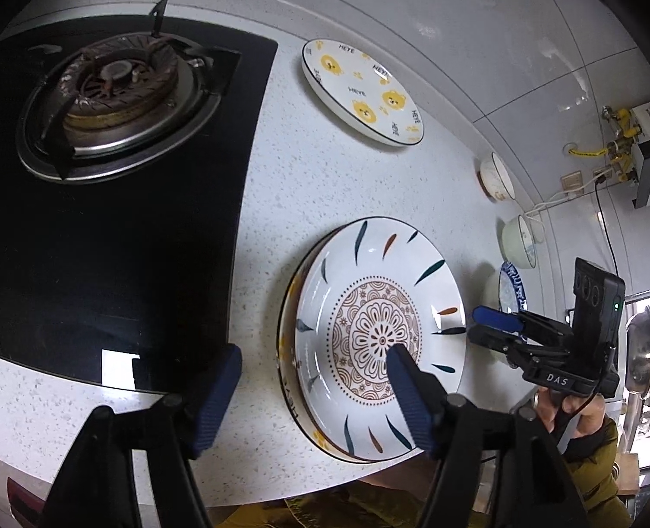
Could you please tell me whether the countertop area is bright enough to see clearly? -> Yes, the countertop is well lit and easy to see.
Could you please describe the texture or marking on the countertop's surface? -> Fine speckles on a pale surface
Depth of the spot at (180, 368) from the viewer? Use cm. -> 13.5 cm.
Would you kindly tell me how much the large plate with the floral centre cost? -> Sorry, the photo can't tell me that.
